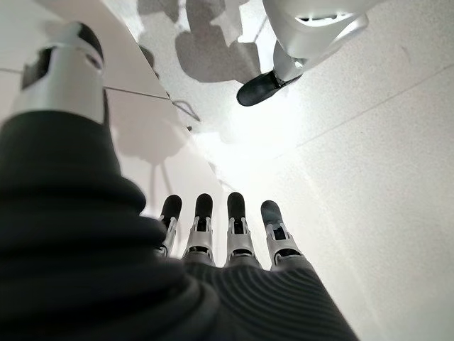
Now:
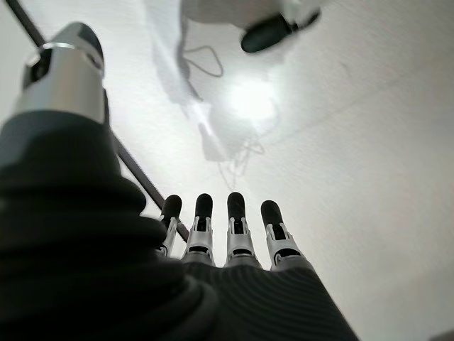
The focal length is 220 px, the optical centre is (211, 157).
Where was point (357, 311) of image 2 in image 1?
[423, 313]
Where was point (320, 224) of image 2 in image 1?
[383, 214]
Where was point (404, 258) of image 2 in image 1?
out of view
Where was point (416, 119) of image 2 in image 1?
out of view
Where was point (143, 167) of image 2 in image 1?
[201, 150]
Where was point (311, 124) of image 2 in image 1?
[373, 106]
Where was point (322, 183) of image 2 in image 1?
[384, 169]
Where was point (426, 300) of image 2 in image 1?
out of view
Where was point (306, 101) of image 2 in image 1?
[368, 83]
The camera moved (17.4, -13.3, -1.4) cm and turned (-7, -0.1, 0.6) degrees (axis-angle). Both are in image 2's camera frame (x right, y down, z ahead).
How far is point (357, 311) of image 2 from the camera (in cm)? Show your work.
Same point in image 1: (423, 313)
Lens distortion: too large to triangulate
Estimated depth ≈ 77.3 cm
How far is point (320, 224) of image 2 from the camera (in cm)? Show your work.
Same point in image 1: (383, 214)
Lens distortion: too large to triangulate
Estimated depth ≈ 71.4 cm
